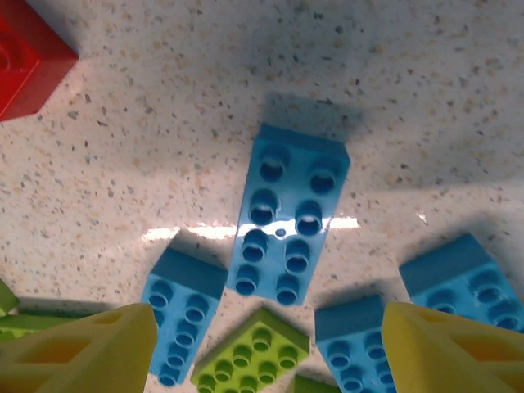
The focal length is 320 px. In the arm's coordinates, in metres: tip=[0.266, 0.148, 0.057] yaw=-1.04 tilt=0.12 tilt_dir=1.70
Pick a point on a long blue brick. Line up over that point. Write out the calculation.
Long blue brick: at (286, 213)
Where the gripper would land: (276, 258)
Gap right in the picture: about 0.003 m
Gap up in the picture: about 0.019 m
Picture right, in the arm's axes = (cos(yaw), sin(yaw)) = (cos(-1.04), sin(-1.04)) = (0.506, -0.862)
Picture up, in the arm's axes = (-sin(yaw), cos(yaw)) = (0.862, 0.506)
Move = gap right * picture right + gap up * picture up = 0.003 * (0.506, -0.862) + 0.019 * (0.862, 0.506) = (0.018, 0.007) m
New position = tip + move = (0.266, 0.148) + (0.018, 0.007) = (0.284, 0.155) m
Distance to move = sqrt(0.018^2 + 0.007^2) = 0.019 m
Lined up already (within 0.02 m)? 0.019 < 0.02, so yes
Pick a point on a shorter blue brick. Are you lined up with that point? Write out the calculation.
Shorter blue brick: at (180, 315)
Where the gripper would land: (276, 258)
Gap right in the picture: about -0.042 m
Gap up in the picture: about -0.032 m
Picture right, in the arm's axes = (cos(yaw), sin(yaw)) = (cos(-1.04), sin(-1.04)) = (0.506, -0.862)
Picture up, in the arm's axes = (-sin(yaw), cos(yaw)) = (0.862, 0.506)
Move = gap right * picture right + gap up * picture up = -0.042 * (0.506, -0.862) + (-0.032) * (0.862, 0.506) = (-0.049, 0.020) m
New position = tip + move = (0.266, 0.148) + (-0.049, 0.020) = (0.217, 0.168) m
Distance to move = sqrt((-0.049)^2 + 0.020^2) = 0.053 m
Lined up (within 0.02 m)? 0.053 >= 0.02, so no
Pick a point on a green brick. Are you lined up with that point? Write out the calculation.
Green brick: at (250, 356)
Where the gripper would land: (276, 258)
Gap right in the picture: about -0.013 m
Gap up in the picture: about -0.064 m
Picture right, in the arm's axes = (cos(yaw), sin(yaw)) = (cos(-1.04), sin(-1.04)) = (0.506, -0.862)
Picture up, in the arm's axes = (-sin(yaw), cos(yaw)) = (0.862, 0.506)
Move = gap right * picture right + gap up * picture up = -0.013 * (0.506, -0.862) + (-0.064) * (0.862, 0.506) = (-0.062, -0.021) m
New position = tip + move = (0.266, 0.148) + (-0.062, -0.021) = (0.204, 0.127) m
Distance to move = sqrt((-0.062)^2 + (-0.021)^2) = 0.065 m
Lined up (within 0.02 m)? 0.065 >= 0.02, so no
